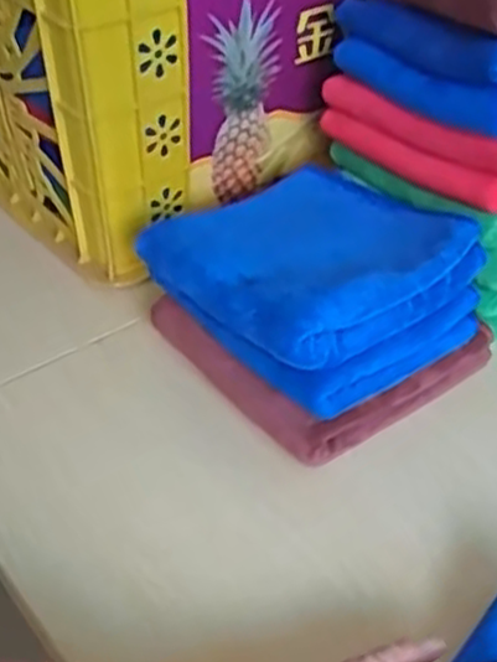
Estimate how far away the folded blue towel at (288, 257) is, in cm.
55.5
